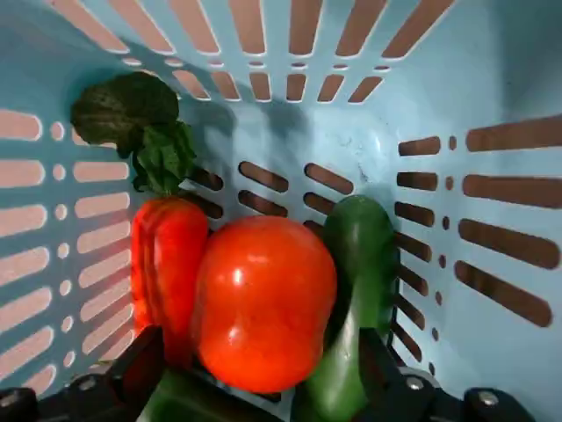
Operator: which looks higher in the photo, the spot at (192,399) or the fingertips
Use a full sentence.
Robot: The fingertips are higher in the photo.
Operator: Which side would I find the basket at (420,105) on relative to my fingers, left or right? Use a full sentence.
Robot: Compared with the jaws, the basket at (420,105) is off to the right.
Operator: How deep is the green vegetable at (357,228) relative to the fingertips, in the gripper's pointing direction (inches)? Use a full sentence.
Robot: Looking down the gripper's axis, the fingertips are behind the green vegetable at (357,228) by 1.3 in.
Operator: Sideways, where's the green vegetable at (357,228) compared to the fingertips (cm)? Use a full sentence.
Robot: Seen from the wrist camera, the green vegetable at (357,228) is offset from the fingertips by 4.9 cm right.
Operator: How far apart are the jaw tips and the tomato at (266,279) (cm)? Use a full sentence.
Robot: The gap from the gripper tips to the tomato at (266,279) is around 2.7 cm.
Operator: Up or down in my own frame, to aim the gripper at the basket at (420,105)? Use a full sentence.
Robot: To aim directly at the basket at (420,105), the end effector must shift, in its own frame, up.
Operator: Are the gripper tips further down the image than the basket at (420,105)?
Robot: Yes.
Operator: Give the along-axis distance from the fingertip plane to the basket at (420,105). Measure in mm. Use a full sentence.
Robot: The fingertips would draw even with the basket at (420,105) after a forward move of 21 mm.
